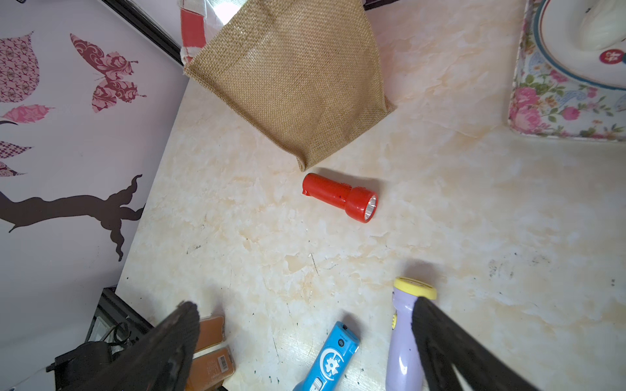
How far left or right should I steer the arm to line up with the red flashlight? Right 2.8 inches
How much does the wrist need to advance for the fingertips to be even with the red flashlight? 8.1 inches
